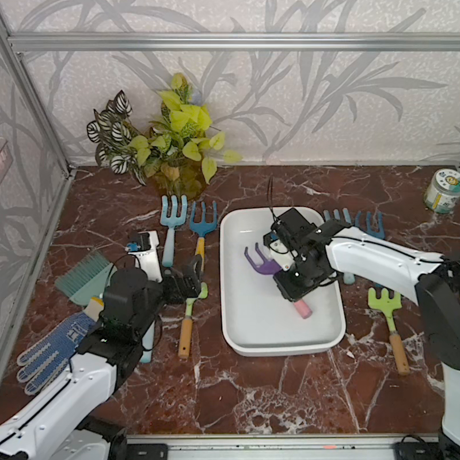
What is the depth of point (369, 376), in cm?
85.7
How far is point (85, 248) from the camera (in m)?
1.051
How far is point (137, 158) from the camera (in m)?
0.948
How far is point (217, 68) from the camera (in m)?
1.035
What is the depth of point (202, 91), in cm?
108.4
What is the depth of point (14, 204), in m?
1.030
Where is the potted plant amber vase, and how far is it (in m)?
(174, 151), 1.022 m
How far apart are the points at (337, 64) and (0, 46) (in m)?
0.774
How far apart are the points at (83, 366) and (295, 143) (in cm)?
83.6
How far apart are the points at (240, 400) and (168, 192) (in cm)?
55.6
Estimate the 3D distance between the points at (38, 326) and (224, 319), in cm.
41.4
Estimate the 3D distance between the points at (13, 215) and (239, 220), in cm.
54.6
